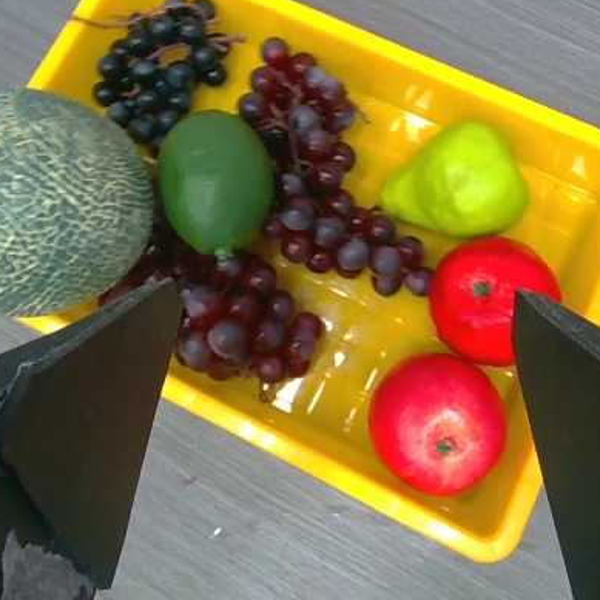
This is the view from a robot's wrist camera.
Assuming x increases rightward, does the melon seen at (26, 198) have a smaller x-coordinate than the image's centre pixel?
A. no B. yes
B. yes
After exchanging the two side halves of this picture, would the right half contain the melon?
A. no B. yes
B. yes
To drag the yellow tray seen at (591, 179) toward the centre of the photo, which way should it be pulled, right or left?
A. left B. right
A. left
